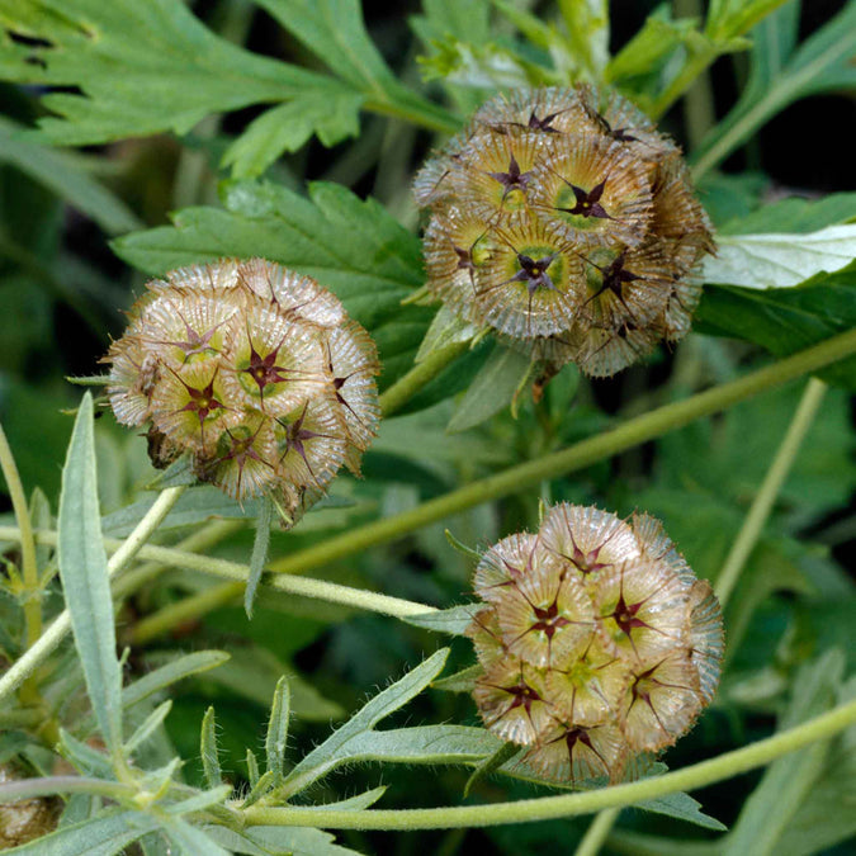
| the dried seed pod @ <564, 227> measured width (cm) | 2.5 |
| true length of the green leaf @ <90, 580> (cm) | 3.0 |
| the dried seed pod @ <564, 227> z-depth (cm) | 14.9 |
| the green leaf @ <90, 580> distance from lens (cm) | 13.6 |
